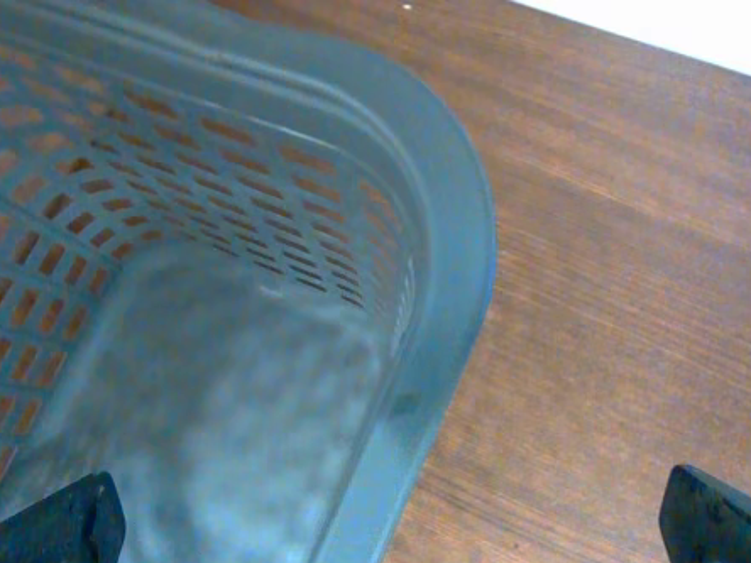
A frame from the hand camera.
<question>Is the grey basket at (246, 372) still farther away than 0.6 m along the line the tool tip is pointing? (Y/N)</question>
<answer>N</answer>
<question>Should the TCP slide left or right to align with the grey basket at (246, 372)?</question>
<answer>left</answer>
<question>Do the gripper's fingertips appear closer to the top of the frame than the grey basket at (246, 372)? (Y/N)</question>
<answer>N</answer>
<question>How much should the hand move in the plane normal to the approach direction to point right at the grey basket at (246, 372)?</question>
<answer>0.111 m to the left, 0.152 m down</answer>
